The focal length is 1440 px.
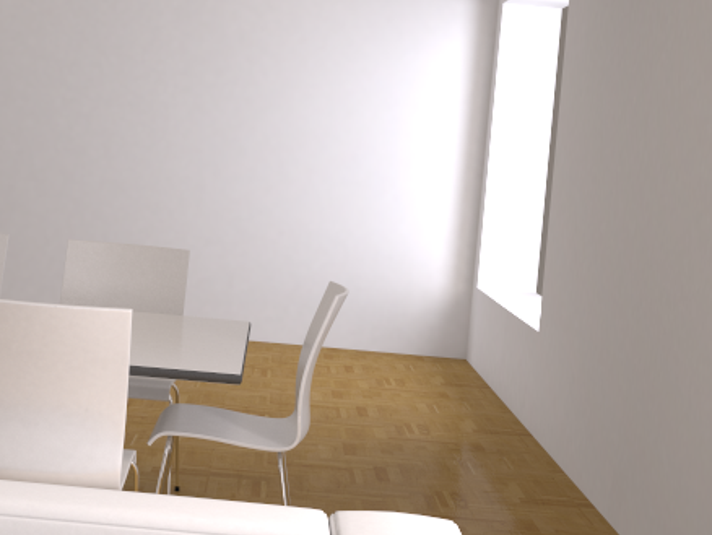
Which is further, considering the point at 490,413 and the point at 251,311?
the point at 251,311

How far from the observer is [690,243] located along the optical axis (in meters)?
4.94

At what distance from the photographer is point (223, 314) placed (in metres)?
9.99

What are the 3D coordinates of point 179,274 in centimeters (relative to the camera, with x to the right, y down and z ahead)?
(-68, 2, 554)

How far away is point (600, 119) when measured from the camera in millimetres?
6449

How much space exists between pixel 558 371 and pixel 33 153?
14.7 ft

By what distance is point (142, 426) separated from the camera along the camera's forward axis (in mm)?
6742

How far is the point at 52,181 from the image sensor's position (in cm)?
985

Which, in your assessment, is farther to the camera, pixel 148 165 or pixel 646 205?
pixel 148 165

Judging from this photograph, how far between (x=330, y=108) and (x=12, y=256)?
2.42m

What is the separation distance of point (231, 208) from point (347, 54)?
133 cm

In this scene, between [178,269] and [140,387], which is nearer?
[140,387]

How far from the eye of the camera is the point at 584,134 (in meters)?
6.77

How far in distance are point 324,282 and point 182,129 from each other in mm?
1439

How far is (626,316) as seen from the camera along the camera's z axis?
5.73 meters

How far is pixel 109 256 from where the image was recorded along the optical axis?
556 centimetres

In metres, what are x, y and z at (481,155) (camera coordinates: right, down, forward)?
(0.87, -0.78, 9.99)

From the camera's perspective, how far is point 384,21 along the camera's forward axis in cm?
988

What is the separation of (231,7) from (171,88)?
0.70 m

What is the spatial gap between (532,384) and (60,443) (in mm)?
4311

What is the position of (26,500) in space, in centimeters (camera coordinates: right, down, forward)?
(-44, 31, 194)

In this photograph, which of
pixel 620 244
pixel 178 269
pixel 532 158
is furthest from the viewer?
pixel 532 158

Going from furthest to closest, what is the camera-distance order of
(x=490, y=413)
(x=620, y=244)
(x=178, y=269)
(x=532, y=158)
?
(x=532, y=158)
(x=490, y=413)
(x=620, y=244)
(x=178, y=269)
